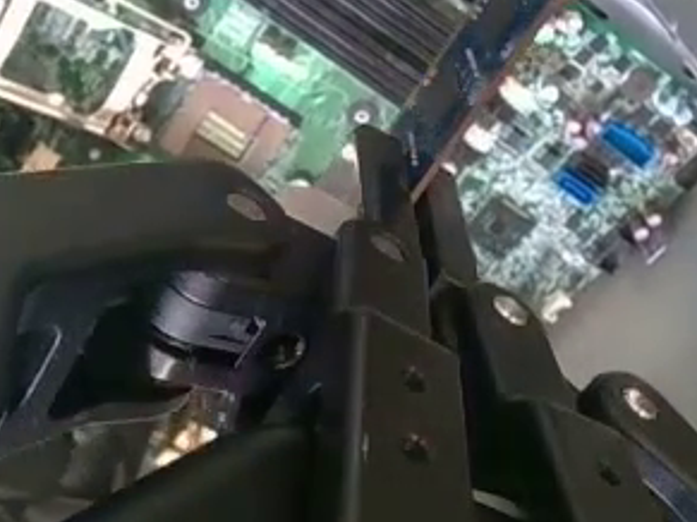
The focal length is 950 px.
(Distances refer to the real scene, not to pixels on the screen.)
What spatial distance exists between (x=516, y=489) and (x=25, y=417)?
48 millimetres

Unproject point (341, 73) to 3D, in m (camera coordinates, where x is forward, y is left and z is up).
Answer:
(0.346, 0.003, 0.069)

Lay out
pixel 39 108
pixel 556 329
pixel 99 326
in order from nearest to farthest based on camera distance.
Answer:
pixel 99 326, pixel 39 108, pixel 556 329

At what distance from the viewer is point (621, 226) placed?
1.210 feet

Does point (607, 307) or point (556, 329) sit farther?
point (556, 329)

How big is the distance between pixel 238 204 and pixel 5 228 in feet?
0.10

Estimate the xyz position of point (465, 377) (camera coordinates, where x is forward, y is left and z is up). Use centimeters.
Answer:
(11.2, -1.4, -1.4)

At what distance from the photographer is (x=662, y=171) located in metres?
0.36

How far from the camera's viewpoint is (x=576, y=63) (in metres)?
0.34

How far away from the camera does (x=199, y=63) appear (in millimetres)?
345

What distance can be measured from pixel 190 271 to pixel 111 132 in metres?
0.27

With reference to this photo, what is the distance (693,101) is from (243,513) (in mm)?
310

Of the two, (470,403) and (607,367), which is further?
(607,367)

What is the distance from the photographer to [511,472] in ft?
0.32

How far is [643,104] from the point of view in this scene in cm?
34.5

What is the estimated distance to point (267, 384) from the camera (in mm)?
112

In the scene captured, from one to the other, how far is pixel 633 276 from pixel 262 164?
0.494ft

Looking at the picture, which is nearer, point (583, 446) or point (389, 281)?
point (583, 446)

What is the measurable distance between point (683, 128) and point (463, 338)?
0.862 ft

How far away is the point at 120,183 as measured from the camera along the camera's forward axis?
0.10 meters

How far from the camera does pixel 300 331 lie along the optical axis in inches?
4.39

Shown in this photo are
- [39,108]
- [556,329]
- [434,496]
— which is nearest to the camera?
[434,496]

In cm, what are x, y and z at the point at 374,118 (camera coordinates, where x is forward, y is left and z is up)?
(35.4, -1.0, 5.4)
